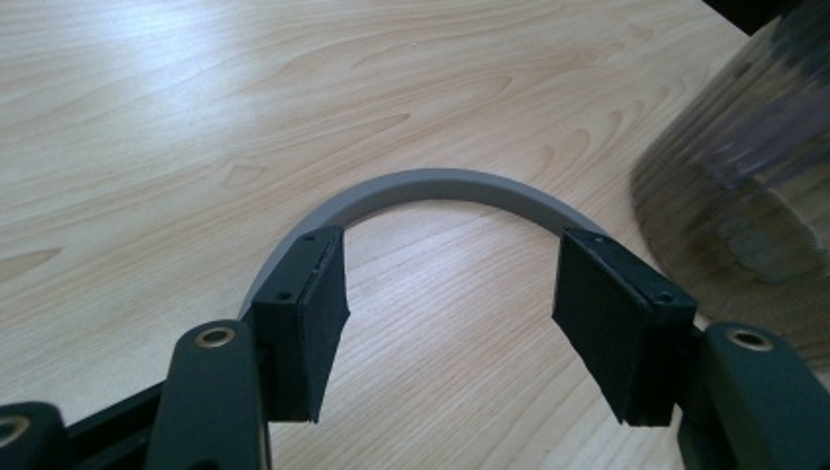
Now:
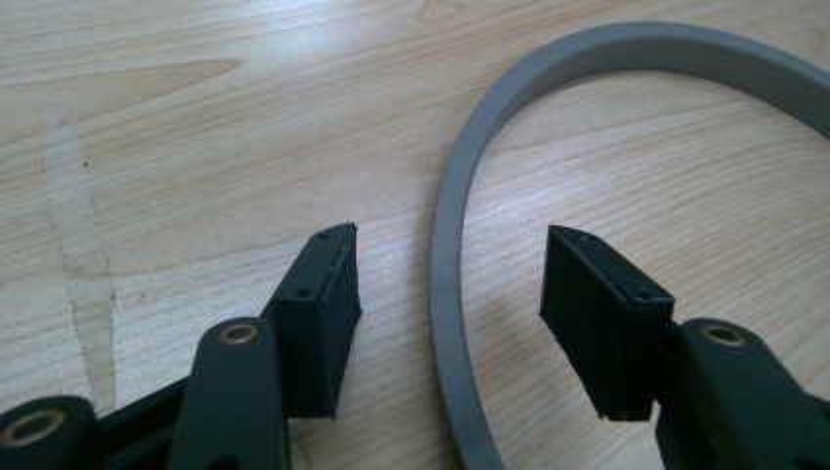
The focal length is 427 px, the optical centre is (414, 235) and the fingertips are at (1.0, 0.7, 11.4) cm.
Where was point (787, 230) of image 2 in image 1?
[525, 312]
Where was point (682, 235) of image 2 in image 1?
[444, 334]
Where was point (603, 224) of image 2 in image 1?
[381, 337]
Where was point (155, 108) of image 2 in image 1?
out of view
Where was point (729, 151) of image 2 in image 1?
[482, 257]
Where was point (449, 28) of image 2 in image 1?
[252, 190]
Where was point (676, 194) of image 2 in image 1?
[440, 300]
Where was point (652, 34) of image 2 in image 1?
[412, 178]
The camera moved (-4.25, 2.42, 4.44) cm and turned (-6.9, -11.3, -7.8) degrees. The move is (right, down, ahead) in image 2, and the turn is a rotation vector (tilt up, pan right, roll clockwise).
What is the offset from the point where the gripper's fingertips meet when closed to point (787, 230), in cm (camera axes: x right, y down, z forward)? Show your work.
Same point in image 1: (525, 312)
Lens distortion: small
Without the rotation = (525, 312) rotated by (6.9, 11.3, 7.8) degrees = (609, 284)
Disparity in x = 609 - 787 = -178 px
Pixels from centre = 609 - 414 = 195 px
Depth = (focal length * move right - pixels from centre * move ahead) / disparity = (427 * (-4.25) - 195 * 4.44) / (-178) = (-1814.75 - 865.8) / (-178) = -2680.55 / (-178) = 15.1 cm
Right of the camera: about 13.4 cm
Down from the camera: about -0.2 cm
Offset = (right, down, depth) - fingertips = (13.4, -0.2, 15.1) - (1.0, 0.7, 11.4) = (12.4, -0.9, 3.7) cm
Would the fingertips close on that exact spot? no
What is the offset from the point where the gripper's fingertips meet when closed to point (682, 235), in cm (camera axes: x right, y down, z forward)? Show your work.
Same point in image 1: (444, 334)
Lens distortion: small
Without the rotation = (444, 334) rotated by (6.9, 11.3, 7.8) degrees = (519, 292)
Disparity in x = 519 - 682 = -163 px
Pixels from centre = 519 - 414 = 105 px
Depth = (focal length * move right - pixels from centre * move ahead) / disparity = (427 * (-4.25) - 105 * 4.44) / (-163) = (-1814.75 - 466.2) / (-163) = -2280.95 / (-163) = 14.0 cm
Right of the camera = (x - centre x) * depth / focal length = (682 - 414) * 14.0 / 427 = 8.8 cm
Down from the camera = (y - centre y) * depth / focal length = (235 - 235) * 14.0 / 427 = 0.0 cm
Offset = (right, down, depth) - fingertips = (8.8, 0.0, 14.0) - (1.0, 0.7, 11.4) = (7.8, -0.7, 2.6) cm
Would the fingertips close on that exact spot? no
